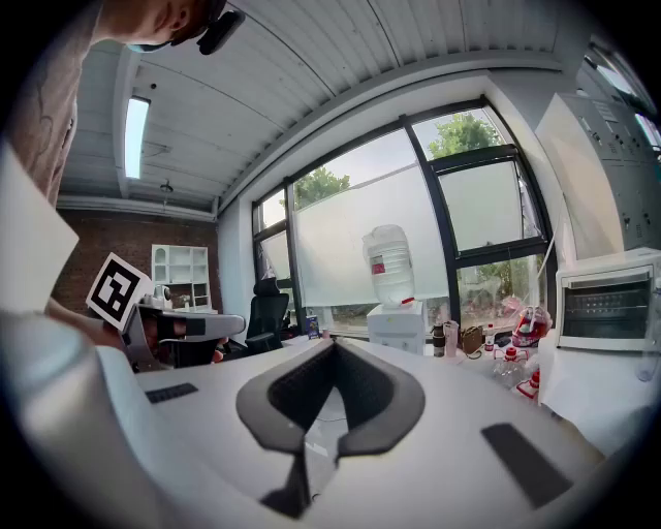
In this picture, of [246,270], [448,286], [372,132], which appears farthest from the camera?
[246,270]

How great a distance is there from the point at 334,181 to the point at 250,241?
1.699 meters

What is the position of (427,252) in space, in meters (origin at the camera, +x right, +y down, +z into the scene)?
(0.795, -0.085, 1.226)

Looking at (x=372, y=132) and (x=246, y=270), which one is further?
(x=246, y=270)

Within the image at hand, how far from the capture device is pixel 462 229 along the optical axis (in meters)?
1.056

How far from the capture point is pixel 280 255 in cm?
224.6

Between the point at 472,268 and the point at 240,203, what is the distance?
10.568 feet

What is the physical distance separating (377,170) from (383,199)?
338mm

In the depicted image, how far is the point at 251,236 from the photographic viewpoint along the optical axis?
8.156ft

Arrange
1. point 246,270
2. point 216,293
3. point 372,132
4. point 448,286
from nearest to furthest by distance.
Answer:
point 448,286 < point 372,132 < point 246,270 < point 216,293

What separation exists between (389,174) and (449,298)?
4.082 ft

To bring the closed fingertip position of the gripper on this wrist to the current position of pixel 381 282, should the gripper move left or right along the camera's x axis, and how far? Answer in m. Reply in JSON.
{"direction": "right", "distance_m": 0.273}

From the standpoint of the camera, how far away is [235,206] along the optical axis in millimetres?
2421

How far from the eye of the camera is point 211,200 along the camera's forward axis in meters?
2.614

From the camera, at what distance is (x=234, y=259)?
237.1cm

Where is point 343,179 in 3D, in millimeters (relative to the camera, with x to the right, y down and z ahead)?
(106, -952, 1666)

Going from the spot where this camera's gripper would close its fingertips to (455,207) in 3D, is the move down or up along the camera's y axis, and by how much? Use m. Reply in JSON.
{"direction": "up", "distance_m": 0.516}

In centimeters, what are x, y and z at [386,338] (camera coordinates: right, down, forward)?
(29.1, 42.0, 79.4)

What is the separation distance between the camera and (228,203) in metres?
2.550

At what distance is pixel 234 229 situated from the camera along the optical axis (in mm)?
2396

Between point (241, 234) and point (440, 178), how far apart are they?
2748 mm

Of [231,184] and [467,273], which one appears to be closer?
[467,273]

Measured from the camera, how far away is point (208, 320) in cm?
14.6

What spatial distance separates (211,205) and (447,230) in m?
3.973

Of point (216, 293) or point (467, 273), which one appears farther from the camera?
point (216, 293)

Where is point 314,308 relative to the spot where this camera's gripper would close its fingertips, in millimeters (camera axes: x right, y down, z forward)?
(-242, 531, 1828)

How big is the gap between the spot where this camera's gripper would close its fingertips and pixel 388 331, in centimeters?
80.1
